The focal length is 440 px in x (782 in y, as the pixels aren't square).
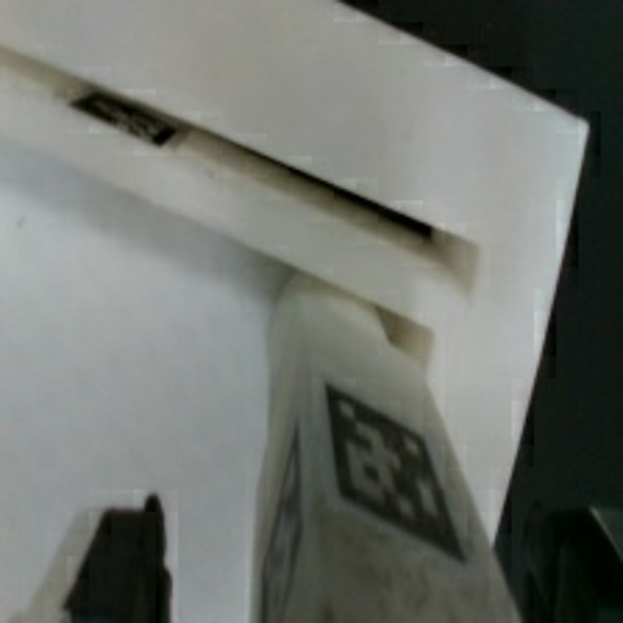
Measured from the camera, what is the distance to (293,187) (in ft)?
0.32

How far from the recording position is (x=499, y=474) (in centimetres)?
10.9

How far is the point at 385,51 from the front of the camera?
0.09m

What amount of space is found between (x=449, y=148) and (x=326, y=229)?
2.8 centimetres

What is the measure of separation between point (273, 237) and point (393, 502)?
4.7 centimetres

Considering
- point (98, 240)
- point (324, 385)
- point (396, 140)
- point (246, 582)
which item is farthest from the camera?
point (246, 582)

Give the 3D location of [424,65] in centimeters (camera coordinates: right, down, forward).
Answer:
(2.2, -2.8, 9.0)

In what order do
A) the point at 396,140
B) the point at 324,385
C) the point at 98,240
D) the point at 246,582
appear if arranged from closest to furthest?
the point at 324,385, the point at 396,140, the point at 98,240, the point at 246,582

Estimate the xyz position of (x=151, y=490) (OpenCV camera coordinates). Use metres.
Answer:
(-0.050, 0.031, 0.133)

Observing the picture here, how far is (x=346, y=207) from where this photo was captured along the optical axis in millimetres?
99

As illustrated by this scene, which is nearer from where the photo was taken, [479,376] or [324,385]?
[324,385]

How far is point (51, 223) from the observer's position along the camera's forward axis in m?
0.12

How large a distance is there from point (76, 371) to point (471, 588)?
110mm

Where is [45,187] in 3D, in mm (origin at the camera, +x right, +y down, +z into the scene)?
(-70, -17, 114)

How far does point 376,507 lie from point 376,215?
0.05m

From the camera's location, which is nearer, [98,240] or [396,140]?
[396,140]

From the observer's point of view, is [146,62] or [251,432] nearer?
[146,62]

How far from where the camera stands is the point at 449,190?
9.6 centimetres

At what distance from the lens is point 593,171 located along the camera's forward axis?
0.13 meters

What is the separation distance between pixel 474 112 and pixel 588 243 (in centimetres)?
6.1

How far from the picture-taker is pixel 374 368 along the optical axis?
7.9cm

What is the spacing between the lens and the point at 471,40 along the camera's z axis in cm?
11.7

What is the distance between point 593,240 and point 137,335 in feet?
0.44
